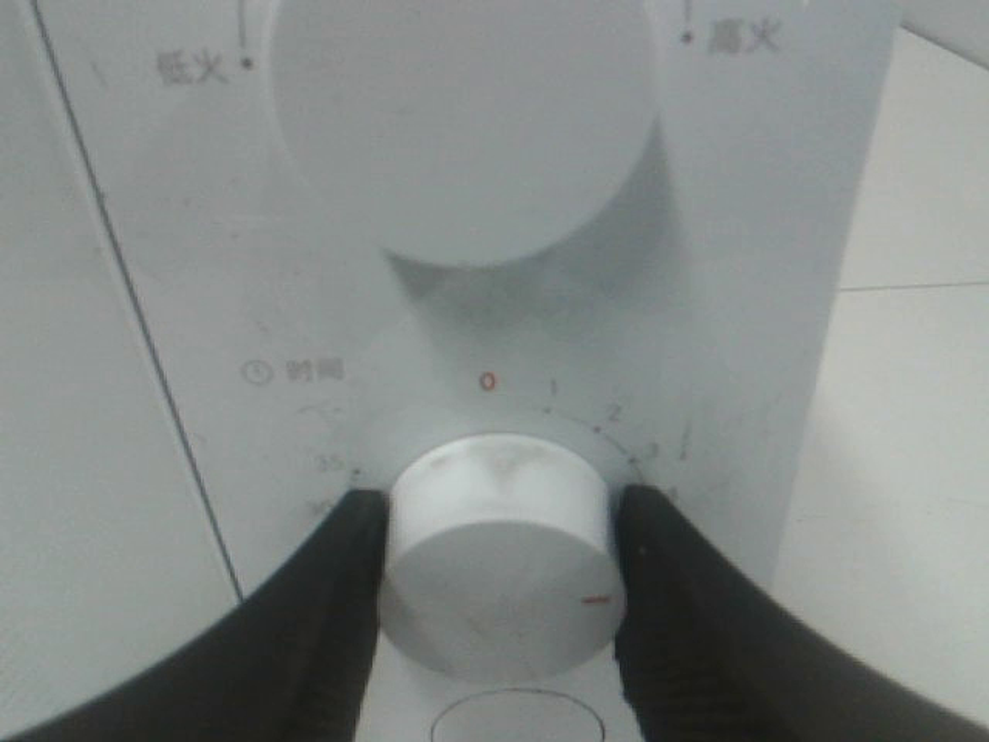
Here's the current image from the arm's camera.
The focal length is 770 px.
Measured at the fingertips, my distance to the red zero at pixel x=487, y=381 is 0.03 m.
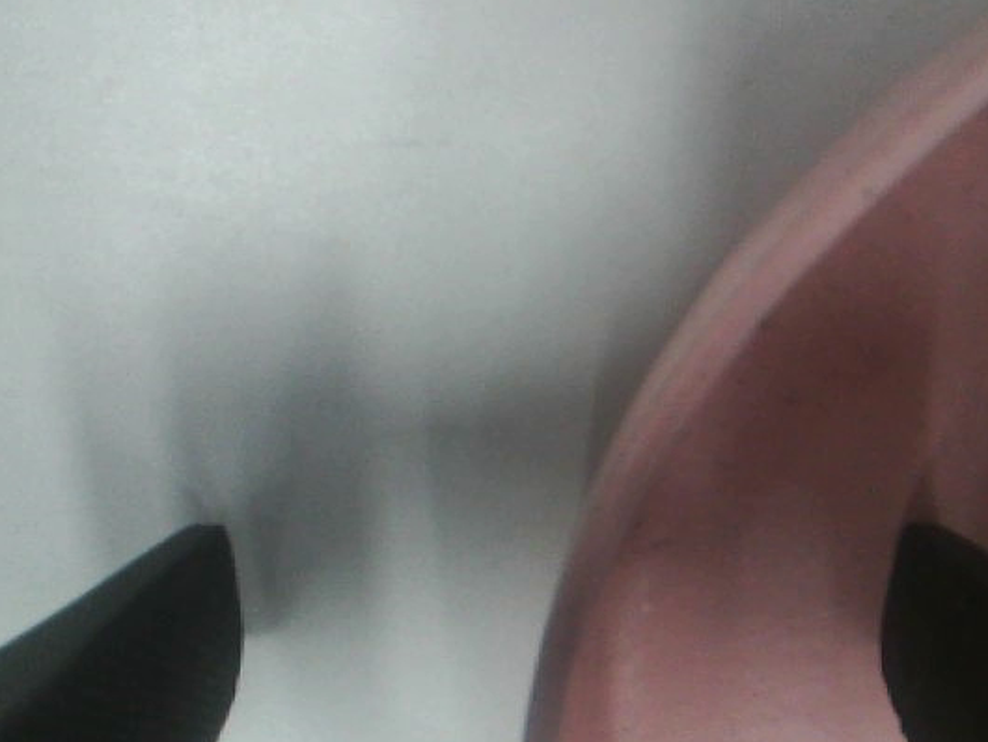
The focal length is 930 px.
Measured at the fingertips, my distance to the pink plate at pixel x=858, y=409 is 0.04 m.
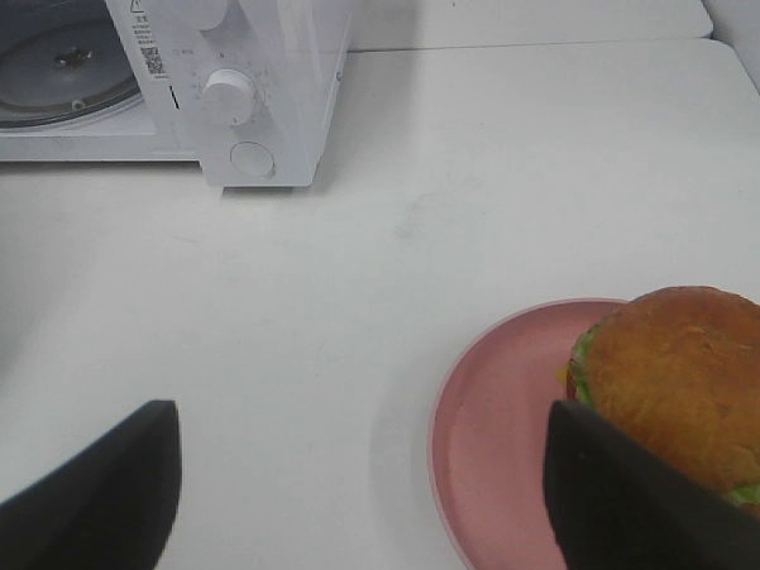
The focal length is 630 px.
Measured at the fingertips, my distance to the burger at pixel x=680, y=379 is 0.18 m.
